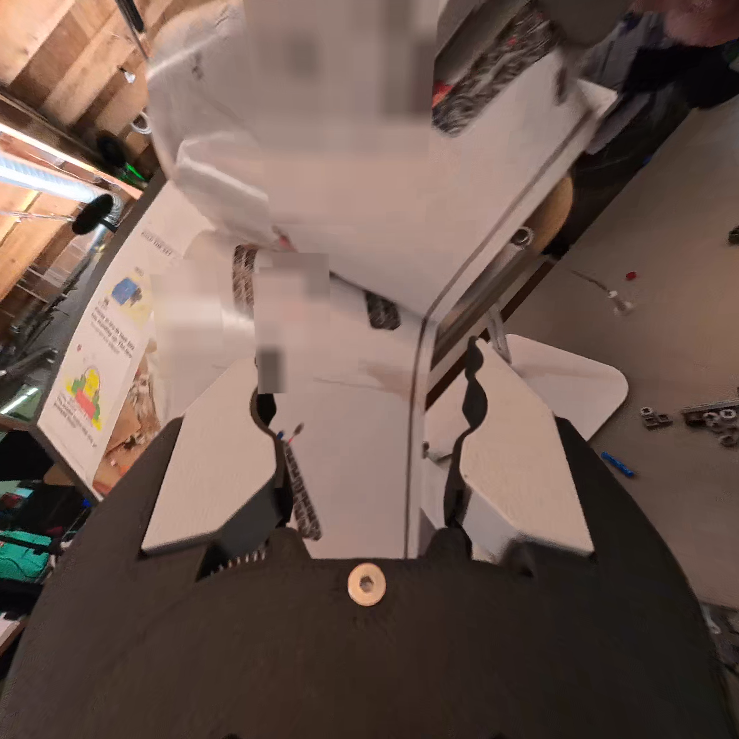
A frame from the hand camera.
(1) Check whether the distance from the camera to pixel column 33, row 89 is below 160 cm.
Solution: no
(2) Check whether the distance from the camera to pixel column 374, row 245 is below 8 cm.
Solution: no
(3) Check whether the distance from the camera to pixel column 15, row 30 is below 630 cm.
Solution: yes
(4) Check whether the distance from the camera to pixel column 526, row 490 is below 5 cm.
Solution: no
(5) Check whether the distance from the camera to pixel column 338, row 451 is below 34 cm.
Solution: yes
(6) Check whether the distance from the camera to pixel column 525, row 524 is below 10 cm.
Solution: yes
